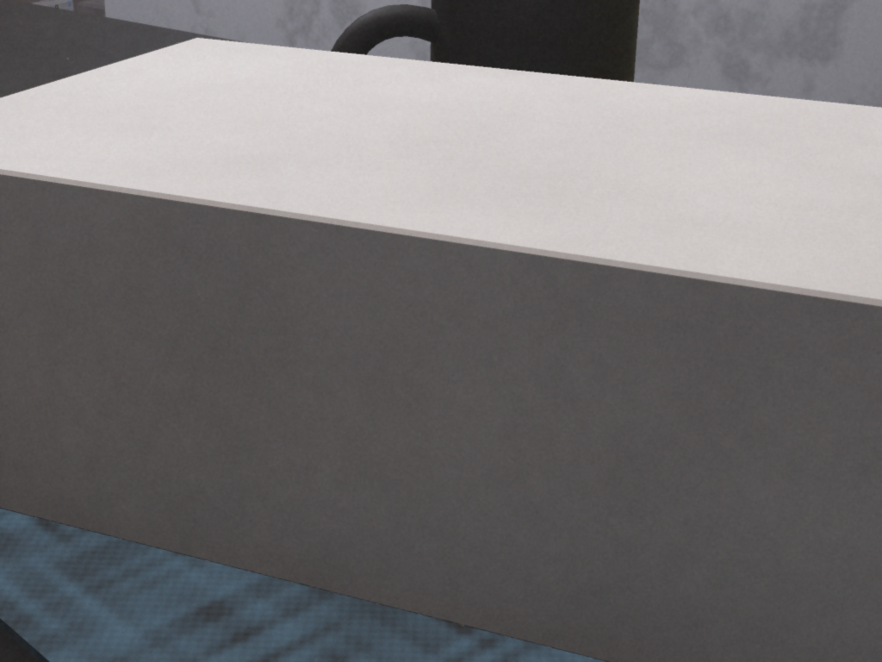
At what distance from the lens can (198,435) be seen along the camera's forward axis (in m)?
0.27

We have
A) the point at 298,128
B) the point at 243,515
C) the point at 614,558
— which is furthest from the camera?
the point at 298,128

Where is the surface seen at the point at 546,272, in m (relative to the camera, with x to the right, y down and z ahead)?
(0.018, -0.010, 0.228)

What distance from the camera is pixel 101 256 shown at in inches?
10.34

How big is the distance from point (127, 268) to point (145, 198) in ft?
0.05

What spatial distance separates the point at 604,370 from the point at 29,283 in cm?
11.8

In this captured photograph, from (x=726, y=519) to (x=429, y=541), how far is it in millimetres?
57

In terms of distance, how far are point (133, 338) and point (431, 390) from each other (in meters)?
0.06

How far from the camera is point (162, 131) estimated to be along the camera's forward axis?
0.29 meters

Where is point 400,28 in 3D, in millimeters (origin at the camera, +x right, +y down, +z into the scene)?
(-13, -92, 417)

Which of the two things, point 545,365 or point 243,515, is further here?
point 243,515

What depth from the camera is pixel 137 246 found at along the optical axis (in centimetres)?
25.8

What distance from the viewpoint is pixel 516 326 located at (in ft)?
0.77

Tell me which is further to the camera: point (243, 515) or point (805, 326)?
point (243, 515)

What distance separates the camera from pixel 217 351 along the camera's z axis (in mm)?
260

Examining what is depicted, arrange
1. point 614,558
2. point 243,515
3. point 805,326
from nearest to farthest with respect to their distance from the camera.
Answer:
point 805,326, point 614,558, point 243,515

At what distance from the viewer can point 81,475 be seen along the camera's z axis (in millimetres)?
285

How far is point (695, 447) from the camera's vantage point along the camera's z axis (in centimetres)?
22.9

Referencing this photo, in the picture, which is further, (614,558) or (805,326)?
(614,558)

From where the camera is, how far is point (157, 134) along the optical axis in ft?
0.96

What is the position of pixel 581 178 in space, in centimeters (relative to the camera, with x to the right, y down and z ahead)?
(2.8, -3.0, 26.7)

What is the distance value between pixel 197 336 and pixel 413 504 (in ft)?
0.17

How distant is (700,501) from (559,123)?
109 mm
